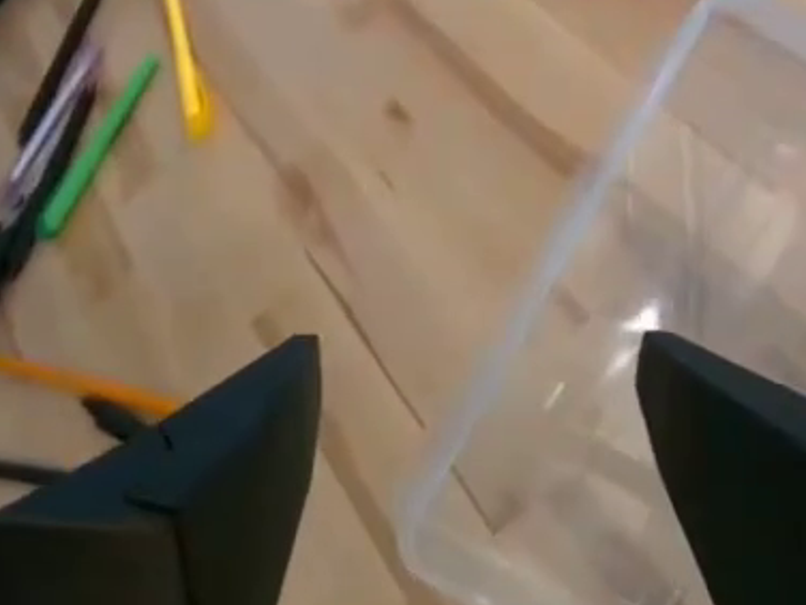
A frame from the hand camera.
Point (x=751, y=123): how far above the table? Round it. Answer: about 0 cm
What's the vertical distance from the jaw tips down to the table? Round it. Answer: about 19 cm
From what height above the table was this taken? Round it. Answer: about 29 cm
